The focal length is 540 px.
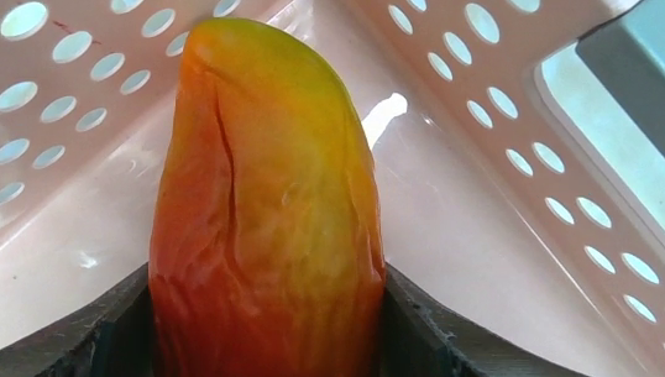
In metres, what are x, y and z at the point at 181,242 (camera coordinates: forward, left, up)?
(0.107, 0.031, -0.011)

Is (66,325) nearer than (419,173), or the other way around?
(66,325)

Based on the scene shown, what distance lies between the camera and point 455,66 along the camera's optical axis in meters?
0.125

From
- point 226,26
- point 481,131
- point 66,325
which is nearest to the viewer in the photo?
point 66,325

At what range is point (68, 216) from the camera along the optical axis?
0.152 m

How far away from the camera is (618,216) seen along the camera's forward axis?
110 millimetres

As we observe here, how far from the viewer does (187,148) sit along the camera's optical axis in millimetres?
110

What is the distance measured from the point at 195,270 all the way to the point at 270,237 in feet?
0.055

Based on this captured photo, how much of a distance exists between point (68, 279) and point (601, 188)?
0.141 m

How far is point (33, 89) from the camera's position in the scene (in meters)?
0.104

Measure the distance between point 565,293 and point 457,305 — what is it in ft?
0.096

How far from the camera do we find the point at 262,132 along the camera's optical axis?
106 millimetres

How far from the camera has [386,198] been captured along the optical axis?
0.152 metres

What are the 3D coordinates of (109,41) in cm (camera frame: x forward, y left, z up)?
(11.0, 4.7, 3.1)

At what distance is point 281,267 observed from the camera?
4.12 inches

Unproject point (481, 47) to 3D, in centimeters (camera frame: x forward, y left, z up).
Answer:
(10.9, -2.9, 2.8)

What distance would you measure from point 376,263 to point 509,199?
2.13 inches

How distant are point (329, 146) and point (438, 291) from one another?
65 mm

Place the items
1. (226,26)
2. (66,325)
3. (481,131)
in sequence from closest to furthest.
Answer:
(66,325) → (226,26) → (481,131)

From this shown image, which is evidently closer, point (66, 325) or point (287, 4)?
point (66, 325)

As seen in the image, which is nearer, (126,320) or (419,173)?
(126,320)

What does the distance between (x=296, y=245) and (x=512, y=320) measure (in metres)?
0.079

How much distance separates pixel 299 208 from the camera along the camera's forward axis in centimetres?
10.6
